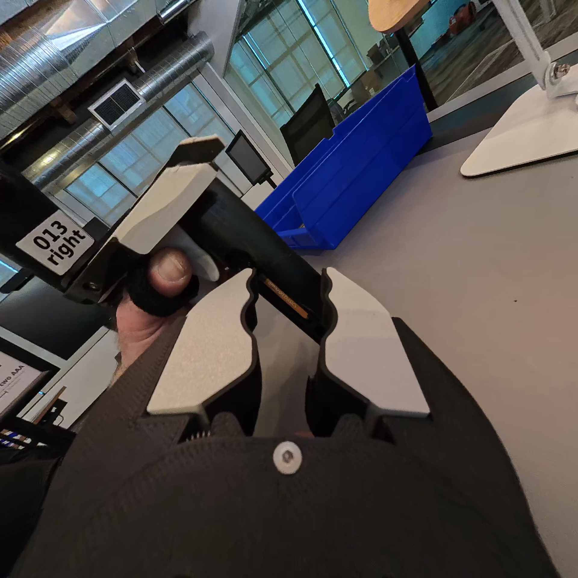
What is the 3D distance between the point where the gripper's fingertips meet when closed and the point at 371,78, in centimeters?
636.1

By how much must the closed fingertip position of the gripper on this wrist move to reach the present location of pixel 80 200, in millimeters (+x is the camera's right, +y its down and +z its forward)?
(-3517, -1487, 3948)

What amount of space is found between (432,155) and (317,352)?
0.34m

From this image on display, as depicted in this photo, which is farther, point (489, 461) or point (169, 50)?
point (169, 50)

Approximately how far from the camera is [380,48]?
15.160ft

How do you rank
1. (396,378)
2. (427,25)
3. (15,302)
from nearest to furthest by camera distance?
1. (396,378)
2. (15,302)
3. (427,25)

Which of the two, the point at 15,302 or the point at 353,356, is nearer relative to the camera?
the point at 353,356

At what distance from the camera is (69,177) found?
3888mm

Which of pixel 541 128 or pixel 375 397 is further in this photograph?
pixel 541 128

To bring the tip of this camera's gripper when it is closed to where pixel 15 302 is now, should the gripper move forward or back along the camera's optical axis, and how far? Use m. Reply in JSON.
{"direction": "forward", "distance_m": 2.743}

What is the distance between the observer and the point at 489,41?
3.22m

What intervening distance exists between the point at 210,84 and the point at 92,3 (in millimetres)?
2557

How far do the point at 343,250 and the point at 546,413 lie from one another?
0.26 meters

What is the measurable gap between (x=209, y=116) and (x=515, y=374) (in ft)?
19.49

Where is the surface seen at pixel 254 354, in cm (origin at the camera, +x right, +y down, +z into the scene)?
(-1.1, 2.1, 7.7)

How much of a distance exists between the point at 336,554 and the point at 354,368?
0.136 ft

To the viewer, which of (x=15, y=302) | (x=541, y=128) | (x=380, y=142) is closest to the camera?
(x=541, y=128)

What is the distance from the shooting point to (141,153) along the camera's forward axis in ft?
14.32

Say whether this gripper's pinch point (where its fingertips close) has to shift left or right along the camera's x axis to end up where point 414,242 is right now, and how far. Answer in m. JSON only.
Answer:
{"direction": "right", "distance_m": 0.126}

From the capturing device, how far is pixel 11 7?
1760 millimetres

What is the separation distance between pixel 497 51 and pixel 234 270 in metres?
4.44

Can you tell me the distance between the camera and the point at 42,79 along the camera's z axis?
7.350 feet

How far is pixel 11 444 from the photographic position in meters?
1.17

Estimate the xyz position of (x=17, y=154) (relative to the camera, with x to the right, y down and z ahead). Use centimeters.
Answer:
(-367.7, -181.9, 328.2)

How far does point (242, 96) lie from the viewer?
15.023 feet

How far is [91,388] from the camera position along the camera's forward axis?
379.0 cm

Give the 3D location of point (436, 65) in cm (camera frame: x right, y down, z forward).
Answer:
(249.1, -378.2, 410.8)
